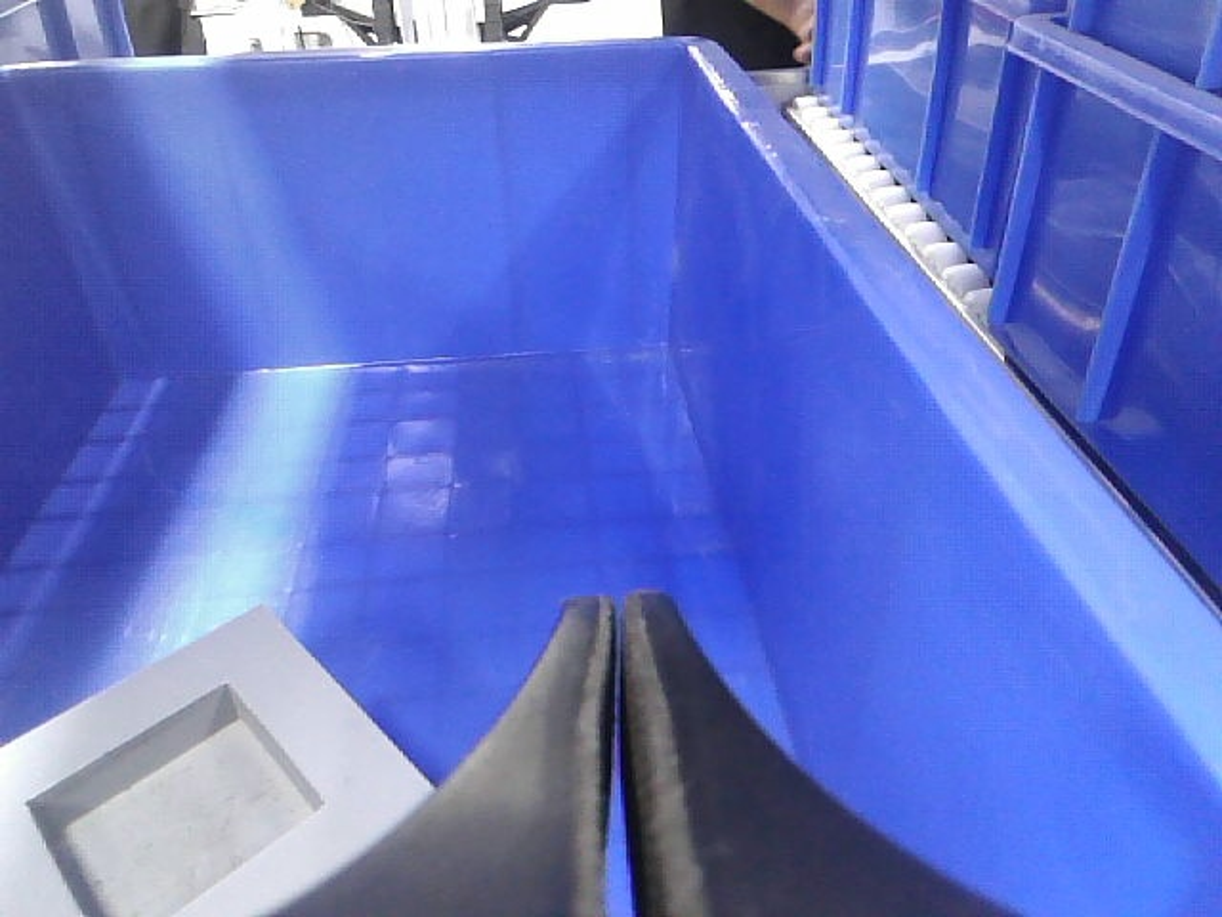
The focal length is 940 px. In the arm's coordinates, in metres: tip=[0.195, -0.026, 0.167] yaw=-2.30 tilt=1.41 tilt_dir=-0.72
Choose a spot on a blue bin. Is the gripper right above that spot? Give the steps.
Blue bin: at (841, 440)
Where the gripper would land: below the image
Gap right in the image ≈ 0.065 m
Gap up in the image ≈ 0.134 m
Image right, in the arm's axes = (cos(yaw), sin(yaw)) = (cos(-2.30), sin(-2.30)) = (-0.666, -0.746)
Image up, in the arm's axes = (-sin(yaw), cos(yaw)) = (0.746, -0.666)
Move = gap right × image right + gap up × image up = 0.065 × (-0.666, -0.746) + 0.134 × (0.746, -0.666) = (0.057, -0.138) m
Target = tip + move = (0.195, -0.026) + (0.057, -0.138) = (0.252, -0.164) m
Length of the move = √(0.057² + (-0.138)²) = 0.149 m
Lined up (within 0.02 m)? 0.149 ≥ 0.02, so no
